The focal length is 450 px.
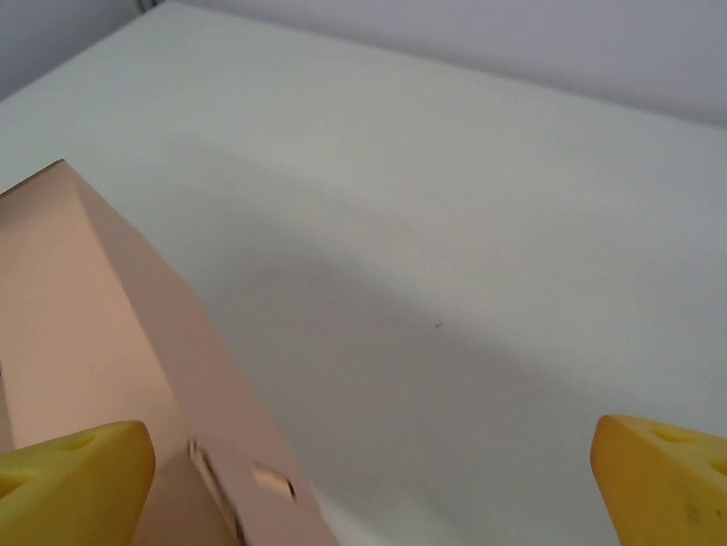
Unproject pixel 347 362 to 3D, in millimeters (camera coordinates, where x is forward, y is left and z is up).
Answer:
(295, 12, -60)

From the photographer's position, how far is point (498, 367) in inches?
11.25

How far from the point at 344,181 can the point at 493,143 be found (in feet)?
0.469

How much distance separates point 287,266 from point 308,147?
0.462ft

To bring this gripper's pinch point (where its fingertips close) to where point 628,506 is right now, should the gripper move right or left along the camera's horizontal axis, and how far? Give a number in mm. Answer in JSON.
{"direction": "right", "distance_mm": 49}

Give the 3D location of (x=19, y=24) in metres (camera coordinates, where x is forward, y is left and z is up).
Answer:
(0.554, 0.435, 0.311)

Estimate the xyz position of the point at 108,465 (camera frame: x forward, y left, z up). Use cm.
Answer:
(8.0, 4.7, -3.5)

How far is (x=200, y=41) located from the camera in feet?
1.834

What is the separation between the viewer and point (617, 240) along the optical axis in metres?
0.337

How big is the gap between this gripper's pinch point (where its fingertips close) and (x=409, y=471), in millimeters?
180

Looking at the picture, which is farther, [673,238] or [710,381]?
[673,238]

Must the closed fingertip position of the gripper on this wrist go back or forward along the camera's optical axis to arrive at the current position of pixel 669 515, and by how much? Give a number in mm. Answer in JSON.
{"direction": "back", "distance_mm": 21}

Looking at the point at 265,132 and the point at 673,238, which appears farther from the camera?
the point at 265,132

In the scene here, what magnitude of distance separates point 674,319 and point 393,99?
320 millimetres

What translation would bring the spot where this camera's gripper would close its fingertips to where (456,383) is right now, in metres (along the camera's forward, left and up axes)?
(0.188, -0.056, -0.035)

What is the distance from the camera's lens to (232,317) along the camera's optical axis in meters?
0.320

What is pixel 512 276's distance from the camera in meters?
0.325

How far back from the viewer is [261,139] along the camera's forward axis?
1.430ft

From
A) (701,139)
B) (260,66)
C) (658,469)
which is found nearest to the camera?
(658,469)

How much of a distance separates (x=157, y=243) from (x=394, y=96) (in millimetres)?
276

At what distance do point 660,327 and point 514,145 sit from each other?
0.200 meters

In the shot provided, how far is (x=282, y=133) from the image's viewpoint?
1.439 ft

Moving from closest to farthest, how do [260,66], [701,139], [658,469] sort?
[658,469]
[701,139]
[260,66]

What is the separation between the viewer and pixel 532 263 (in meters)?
0.330

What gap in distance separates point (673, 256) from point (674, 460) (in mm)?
312

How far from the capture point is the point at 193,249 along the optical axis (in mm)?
359

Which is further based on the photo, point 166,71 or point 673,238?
point 166,71
